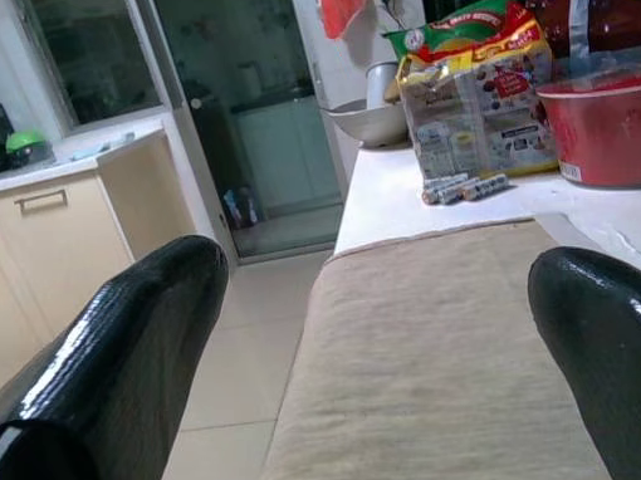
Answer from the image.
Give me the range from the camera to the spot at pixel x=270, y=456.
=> approx. 0.233 m
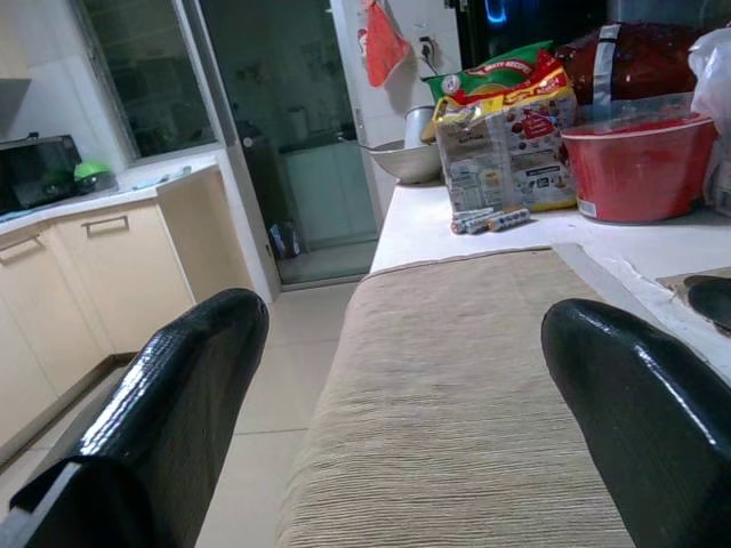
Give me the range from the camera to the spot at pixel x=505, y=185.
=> approx. 0.506 m
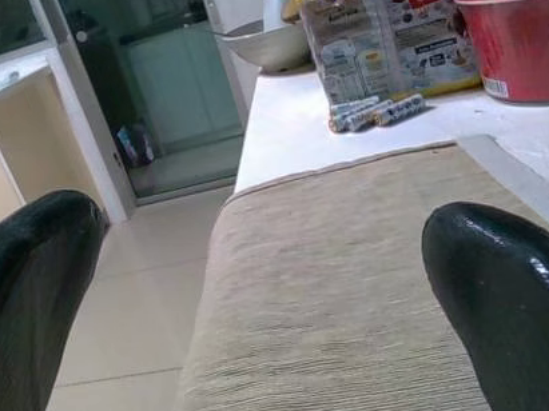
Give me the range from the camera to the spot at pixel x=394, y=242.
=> approx. 0.293 m
